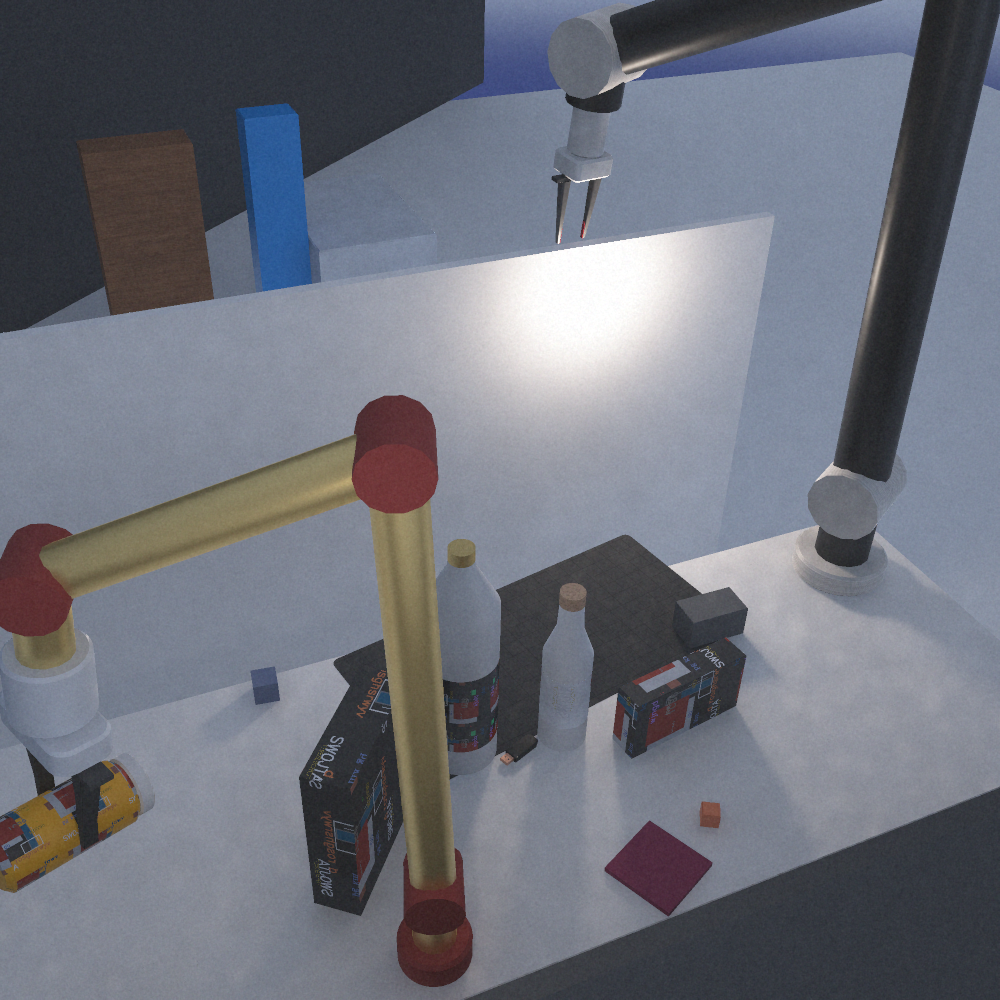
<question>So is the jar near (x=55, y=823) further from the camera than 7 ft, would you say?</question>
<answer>no</answer>
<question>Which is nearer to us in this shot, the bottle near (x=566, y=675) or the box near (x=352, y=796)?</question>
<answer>the box</answer>
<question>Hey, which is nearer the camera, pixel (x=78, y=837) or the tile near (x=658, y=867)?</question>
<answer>pixel (x=78, y=837)</answer>
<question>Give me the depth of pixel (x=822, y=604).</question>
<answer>5.3 ft</answer>
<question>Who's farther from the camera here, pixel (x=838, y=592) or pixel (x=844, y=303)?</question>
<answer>pixel (x=844, y=303)</answer>
